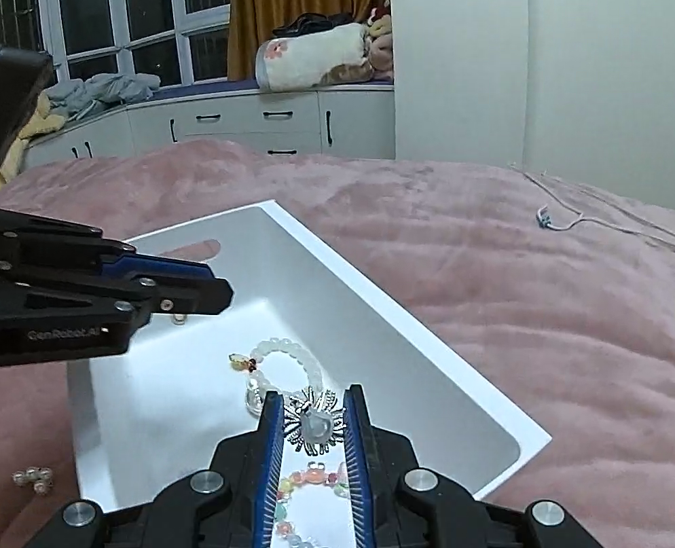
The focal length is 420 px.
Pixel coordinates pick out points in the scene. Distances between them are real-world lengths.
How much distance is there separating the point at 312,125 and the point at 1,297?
1601 millimetres

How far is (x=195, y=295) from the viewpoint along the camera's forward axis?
18.1 cm

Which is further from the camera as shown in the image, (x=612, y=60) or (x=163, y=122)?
(x=163, y=122)

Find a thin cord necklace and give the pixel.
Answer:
[587,214]

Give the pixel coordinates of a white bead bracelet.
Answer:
[282,350]

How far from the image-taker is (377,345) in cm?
23.6

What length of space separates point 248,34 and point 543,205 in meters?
1.981

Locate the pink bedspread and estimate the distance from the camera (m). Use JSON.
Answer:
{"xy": [621, 387], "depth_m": 0.261}

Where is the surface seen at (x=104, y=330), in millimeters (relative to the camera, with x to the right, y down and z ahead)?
(-77, 18, 123)

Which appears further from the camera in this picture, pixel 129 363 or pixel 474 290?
pixel 474 290

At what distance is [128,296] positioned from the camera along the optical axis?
0.483ft

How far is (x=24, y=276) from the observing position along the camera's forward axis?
122mm

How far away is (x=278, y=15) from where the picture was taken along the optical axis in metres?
1.788

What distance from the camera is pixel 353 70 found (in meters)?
1.416

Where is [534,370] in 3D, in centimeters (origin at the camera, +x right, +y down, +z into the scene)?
(15.3, 7.2, 29.1)

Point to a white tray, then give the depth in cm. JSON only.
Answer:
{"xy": [451, 367], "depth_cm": 19.2}

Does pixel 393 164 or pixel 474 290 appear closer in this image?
pixel 474 290

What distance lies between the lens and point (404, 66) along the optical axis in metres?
1.070

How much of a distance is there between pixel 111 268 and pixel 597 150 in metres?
1.267

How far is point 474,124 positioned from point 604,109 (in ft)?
1.335

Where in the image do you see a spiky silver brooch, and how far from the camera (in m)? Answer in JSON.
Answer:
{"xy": [312, 421], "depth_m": 0.116}

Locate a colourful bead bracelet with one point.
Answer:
(316, 479)

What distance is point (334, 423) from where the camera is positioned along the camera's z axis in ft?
0.386
